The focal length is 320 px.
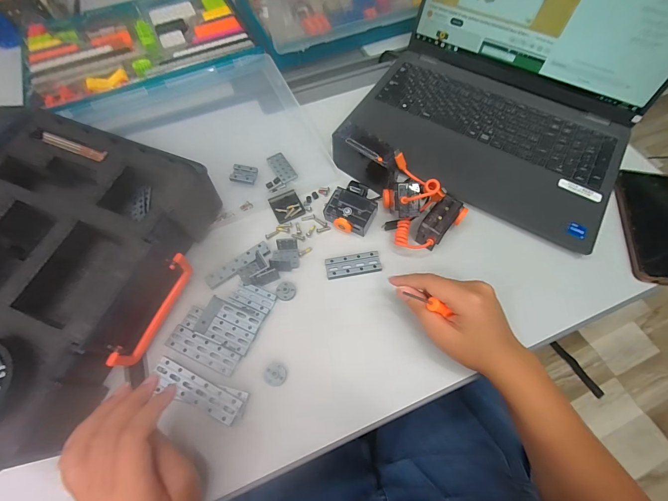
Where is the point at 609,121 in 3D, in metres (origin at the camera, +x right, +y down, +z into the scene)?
(0.392, -0.183, 0.455)

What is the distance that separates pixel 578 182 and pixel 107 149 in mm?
576

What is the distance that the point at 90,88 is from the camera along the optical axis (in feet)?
1.57

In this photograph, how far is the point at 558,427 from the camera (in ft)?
0.93

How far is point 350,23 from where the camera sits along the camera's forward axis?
1.763ft

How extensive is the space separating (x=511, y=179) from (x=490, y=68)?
208 millimetres

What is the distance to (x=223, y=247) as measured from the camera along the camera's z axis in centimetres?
39.1

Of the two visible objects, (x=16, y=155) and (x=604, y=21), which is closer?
(x=16, y=155)

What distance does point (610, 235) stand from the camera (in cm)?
38.2

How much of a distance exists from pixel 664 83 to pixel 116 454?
0.70 m

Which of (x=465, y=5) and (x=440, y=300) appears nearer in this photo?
(x=440, y=300)

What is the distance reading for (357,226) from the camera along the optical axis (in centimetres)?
38.1

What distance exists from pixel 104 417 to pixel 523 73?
655mm

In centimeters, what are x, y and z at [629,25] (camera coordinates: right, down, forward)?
(37.8, -28.8, 40.8)

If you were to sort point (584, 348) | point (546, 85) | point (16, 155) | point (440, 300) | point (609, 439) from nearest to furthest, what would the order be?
point (440, 300) → point (16, 155) → point (546, 85) → point (609, 439) → point (584, 348)

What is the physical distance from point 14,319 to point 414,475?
46.5 centimetres

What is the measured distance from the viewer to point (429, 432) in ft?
1.47

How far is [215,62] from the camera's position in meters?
0.51

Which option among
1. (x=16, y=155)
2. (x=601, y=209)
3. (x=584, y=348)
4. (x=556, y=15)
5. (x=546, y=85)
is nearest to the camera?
(x=16, y=155)

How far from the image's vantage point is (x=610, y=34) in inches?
16.52

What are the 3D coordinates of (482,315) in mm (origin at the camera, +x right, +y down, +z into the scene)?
(126, 55, 271)

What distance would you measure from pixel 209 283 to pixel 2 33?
64.7 cm
